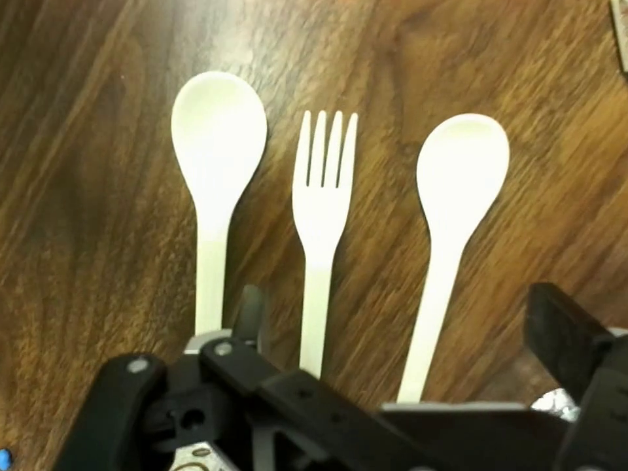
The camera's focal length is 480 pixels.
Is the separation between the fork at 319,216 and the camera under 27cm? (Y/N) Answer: Y.
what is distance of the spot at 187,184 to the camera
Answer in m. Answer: 0.202
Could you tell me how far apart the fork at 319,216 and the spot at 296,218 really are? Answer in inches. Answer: 0.4
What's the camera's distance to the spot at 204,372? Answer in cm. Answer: 11.1
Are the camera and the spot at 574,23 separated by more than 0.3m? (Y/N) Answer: N.
